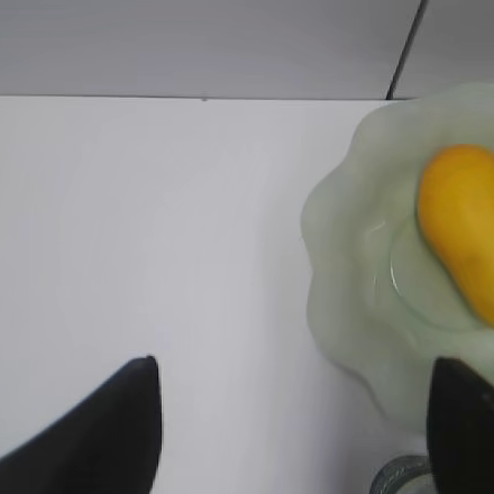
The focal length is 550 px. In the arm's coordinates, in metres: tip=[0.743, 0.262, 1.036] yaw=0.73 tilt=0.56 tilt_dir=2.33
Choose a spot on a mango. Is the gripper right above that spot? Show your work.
Mango: pixel (478, 223)
Going straight down, the gripper lands at: (291, 369)
Gap right in the picture ~ 0.114 m
Gap up in the picture ~ 0.090 m
Picture right, in the arm's axes = (cos(yaw), sin(yaw)) = (cos(0.73), sin(0.73)) = (0.745, 0.667)
Picture up, in the arm's axes = (-sin(yaw), cos(yaw)) = (-0.667, 0.745)
Move = gap right * picture right + gap up * picture up = 0.114 * (0.745, 0.667) + 0.090 * (-0.667, 0.745) = (0.025, 0.143) m
New position = tip + move = (0.743, 0.262) + (0.025, 0.143) = (0.768, 0.405) m
Length of the move = sqrt(0.025**2 + 0.143**2) = 0.145 m
Lined up (within 0.02 m)? 0.145 >= 0.02, so no
